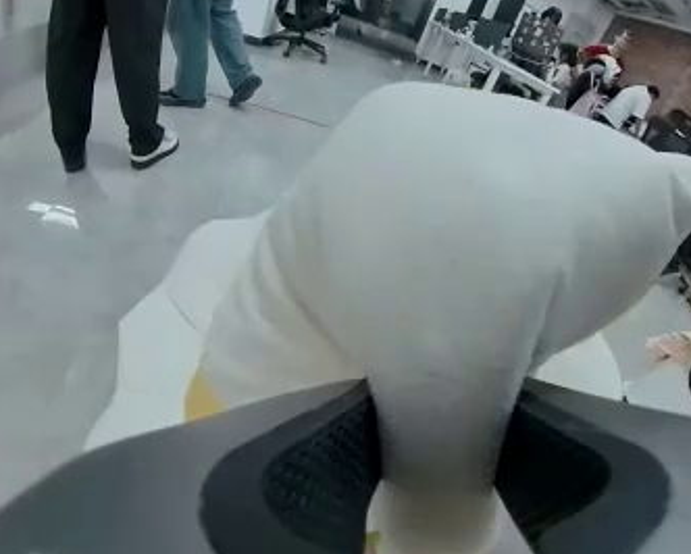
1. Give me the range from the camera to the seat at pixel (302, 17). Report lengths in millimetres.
about 2319mm
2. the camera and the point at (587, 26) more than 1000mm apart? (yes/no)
yes
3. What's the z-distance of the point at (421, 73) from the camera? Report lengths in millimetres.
about 3572mm
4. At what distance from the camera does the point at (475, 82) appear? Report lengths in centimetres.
about 251.1cm
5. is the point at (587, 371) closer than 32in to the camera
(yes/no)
yes
